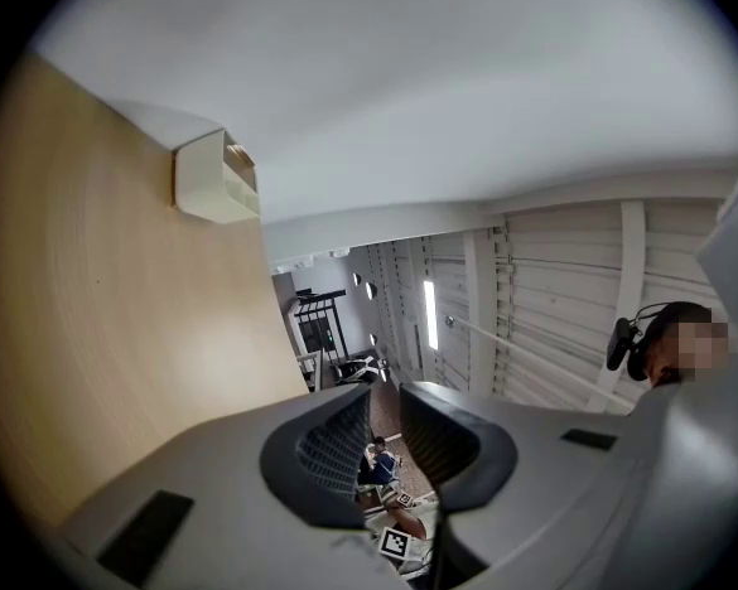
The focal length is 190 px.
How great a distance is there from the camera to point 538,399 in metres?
1.70

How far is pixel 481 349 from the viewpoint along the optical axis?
7.510 feet

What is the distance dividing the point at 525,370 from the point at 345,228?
2628mm

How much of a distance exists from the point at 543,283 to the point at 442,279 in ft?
6.16

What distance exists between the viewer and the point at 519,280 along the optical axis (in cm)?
177.9

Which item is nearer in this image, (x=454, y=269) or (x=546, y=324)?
(x=546, y=324)

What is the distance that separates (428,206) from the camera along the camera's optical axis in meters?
1.43

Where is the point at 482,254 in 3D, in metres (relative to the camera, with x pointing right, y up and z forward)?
(1.294, 0.472, 1.955)

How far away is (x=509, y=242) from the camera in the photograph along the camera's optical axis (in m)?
1.79

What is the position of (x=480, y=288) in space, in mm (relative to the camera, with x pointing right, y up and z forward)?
(1307, 83, 2051)

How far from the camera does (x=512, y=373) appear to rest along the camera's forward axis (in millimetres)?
2102

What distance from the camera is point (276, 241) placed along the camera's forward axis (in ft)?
4.21

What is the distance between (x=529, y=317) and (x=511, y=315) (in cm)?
25.3

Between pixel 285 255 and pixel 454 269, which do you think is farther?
pixel 454 269

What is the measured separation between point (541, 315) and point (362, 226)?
6.576 ft

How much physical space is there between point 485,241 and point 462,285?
1.02 m

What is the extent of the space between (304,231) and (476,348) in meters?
2.52

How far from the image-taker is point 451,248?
2.87 meters

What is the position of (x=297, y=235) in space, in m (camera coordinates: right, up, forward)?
(-0.521, 0.434, 1.302)

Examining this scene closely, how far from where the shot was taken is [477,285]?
2.04m
